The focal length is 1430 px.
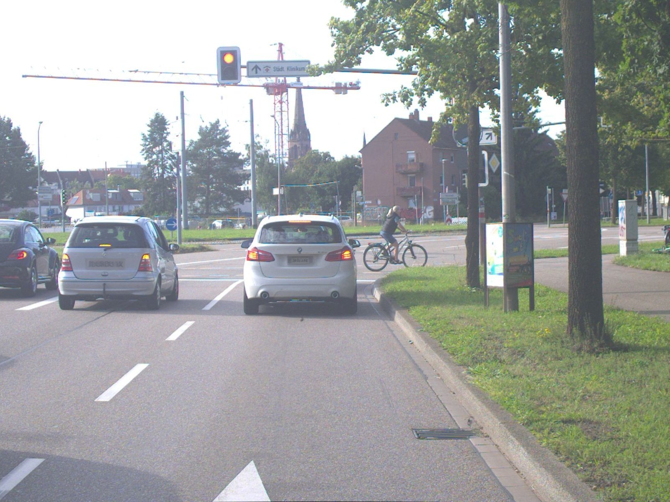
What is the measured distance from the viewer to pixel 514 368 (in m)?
13.2

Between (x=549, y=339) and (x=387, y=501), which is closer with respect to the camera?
(x=387, y=501)

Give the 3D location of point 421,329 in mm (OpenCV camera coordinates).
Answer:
(1086, 979, 18097)

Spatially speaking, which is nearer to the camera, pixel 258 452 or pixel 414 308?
pixel 258 452

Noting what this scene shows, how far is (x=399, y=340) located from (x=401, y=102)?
22.0ft

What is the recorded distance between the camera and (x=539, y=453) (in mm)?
8756

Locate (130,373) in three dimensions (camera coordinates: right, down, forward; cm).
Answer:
(-203, 122, 1428)

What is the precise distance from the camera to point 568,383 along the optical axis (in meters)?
12.1

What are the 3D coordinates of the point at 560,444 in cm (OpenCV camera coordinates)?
(139, 118, 888)

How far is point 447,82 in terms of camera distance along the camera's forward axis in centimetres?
2286

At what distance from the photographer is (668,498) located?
6976 mm

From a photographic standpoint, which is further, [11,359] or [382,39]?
[382,39]

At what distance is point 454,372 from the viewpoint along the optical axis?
13849 millimetres

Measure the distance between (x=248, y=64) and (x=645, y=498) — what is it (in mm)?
32852

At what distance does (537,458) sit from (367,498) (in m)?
1.18

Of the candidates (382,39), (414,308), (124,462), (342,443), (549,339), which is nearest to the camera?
(124,462)

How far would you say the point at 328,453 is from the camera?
31.5 feet

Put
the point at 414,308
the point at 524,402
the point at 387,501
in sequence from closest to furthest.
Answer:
1. the point at 387,501
2. the point at 524,402
3. the point at 414,308

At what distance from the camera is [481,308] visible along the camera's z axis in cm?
2073

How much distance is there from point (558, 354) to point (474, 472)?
5063mm

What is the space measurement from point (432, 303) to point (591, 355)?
832 cm

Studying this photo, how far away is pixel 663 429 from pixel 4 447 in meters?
4.42

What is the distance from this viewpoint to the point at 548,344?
14.4 meters
